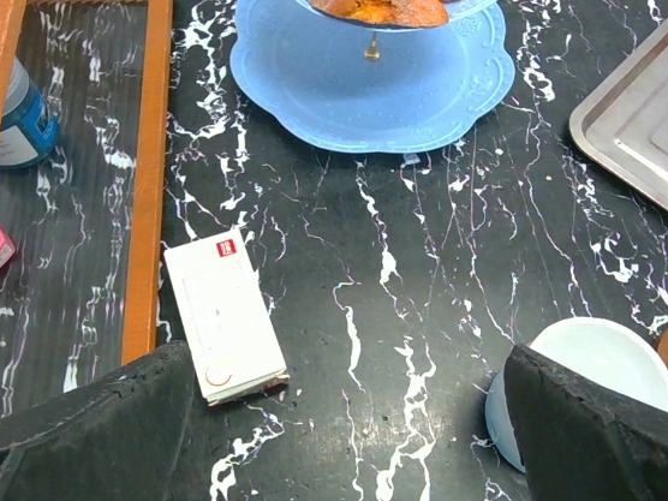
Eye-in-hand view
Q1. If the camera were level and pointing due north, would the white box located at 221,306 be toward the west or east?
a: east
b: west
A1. b: west

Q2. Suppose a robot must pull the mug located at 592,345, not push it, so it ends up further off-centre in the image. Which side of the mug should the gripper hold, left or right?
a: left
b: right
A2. b: right

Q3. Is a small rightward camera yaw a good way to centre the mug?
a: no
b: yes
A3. b: yes

